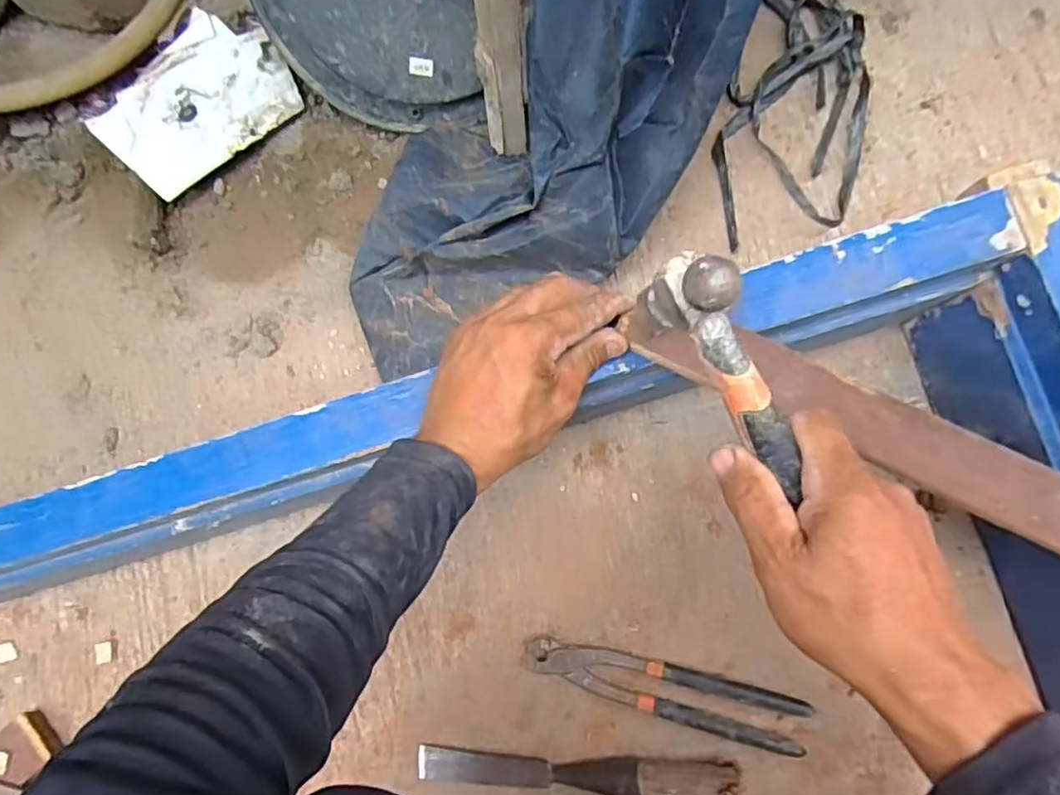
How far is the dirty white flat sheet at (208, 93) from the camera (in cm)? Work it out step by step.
Edge pixels: (265, 32), (131, 171)
True size ≈ 17.0 cm
Apparent size = √((265 − 131)² + (171 − 32)²) = 193 px
Focal length ≈ 670 px
Depth = focal length × true size ÷ apparent size = 670 × 17.0 ÷ 193 = 59.0 cm
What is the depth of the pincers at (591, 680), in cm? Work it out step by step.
Edge pixels: (525, 663), (803, 746)
True size ≈ 23.1 cm
Apparent size = √((803 − 525)² + (746 − 663)²) = 290 px
Depth = focal length × true size ÷ apparent size = 670 × 23.1 ÷ 290 = 53.4 cm
